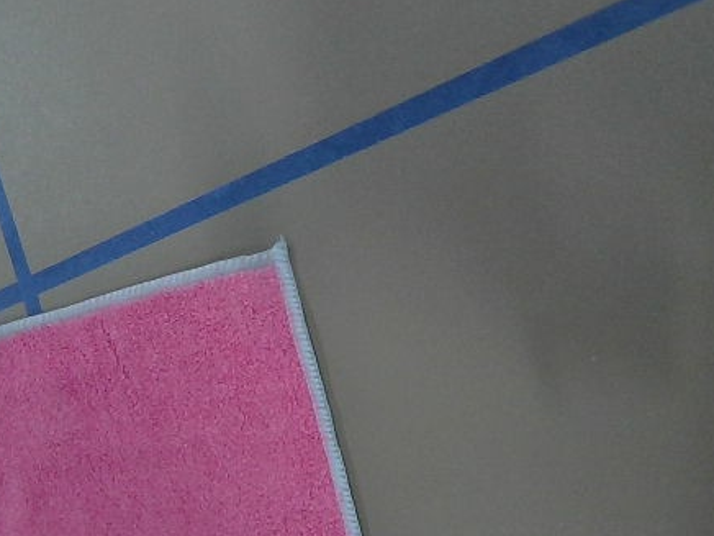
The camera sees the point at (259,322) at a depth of 12 in.
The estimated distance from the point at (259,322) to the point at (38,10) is 7 in.
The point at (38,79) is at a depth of 14 in.
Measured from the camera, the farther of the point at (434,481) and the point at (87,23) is the point at (87,23).
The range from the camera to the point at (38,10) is 14 in.
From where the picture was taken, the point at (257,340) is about 12 in away.
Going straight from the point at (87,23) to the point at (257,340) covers 6 in.
